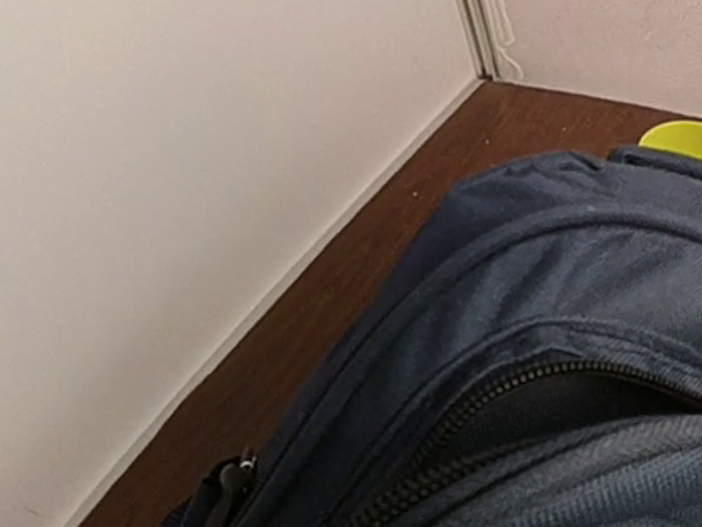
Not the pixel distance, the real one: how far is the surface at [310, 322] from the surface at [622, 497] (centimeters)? 52.9 cm
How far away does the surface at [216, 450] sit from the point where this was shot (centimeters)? 52.8 cm
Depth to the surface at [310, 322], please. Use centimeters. 60.7 cm
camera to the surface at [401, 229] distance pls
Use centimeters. 65.7 cm
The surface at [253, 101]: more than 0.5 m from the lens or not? yes
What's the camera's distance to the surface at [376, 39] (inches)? 27.6 in
